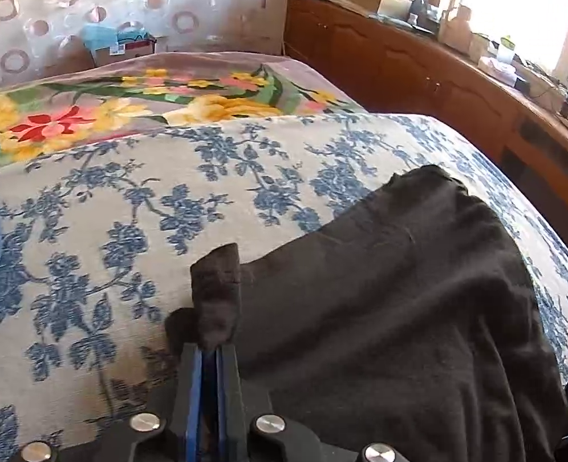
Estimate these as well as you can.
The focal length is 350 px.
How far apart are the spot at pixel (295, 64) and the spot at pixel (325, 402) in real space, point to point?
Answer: 142.0 cm
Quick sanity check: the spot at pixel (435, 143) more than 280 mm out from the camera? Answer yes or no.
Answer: Yes
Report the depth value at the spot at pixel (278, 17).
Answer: 188.9 cm
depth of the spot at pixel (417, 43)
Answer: 131.7 cm
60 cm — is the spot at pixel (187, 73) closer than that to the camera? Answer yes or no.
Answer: No
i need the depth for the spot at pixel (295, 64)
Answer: 133.6 cm
